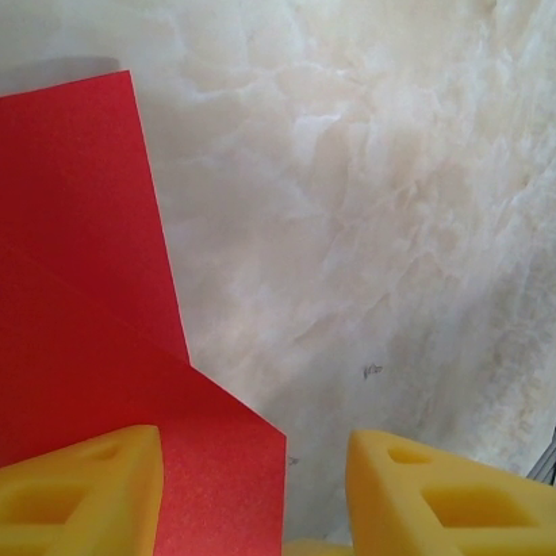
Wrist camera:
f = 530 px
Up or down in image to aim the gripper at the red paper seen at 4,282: Up
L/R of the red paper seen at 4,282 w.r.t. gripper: Left
